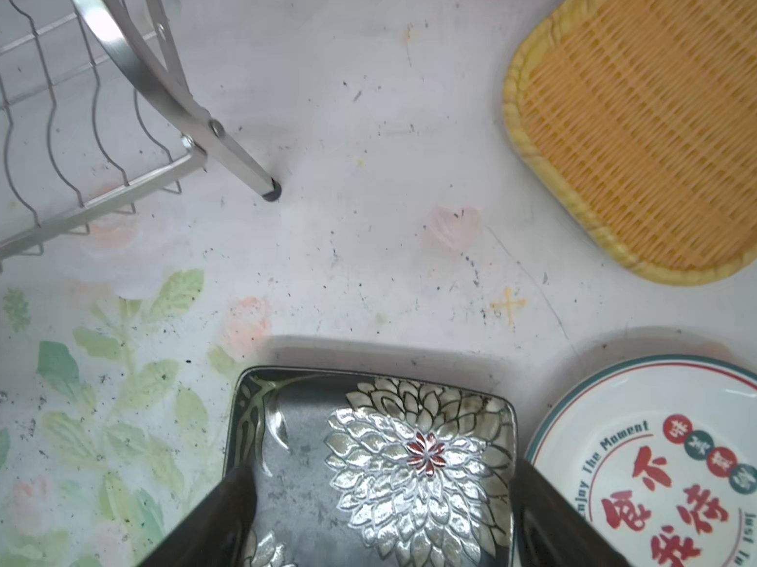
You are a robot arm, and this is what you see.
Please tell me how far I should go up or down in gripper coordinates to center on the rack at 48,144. 7 centimetres up.
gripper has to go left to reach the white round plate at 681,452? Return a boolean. False
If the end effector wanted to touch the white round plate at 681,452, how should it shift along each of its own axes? 21 centimetres to the right, then 10 centimetres down, then 9 centimetres forward.
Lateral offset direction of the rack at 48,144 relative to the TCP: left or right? Left.
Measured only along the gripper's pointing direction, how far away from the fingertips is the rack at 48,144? 24 centimetres.
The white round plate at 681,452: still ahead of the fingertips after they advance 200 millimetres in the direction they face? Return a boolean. False
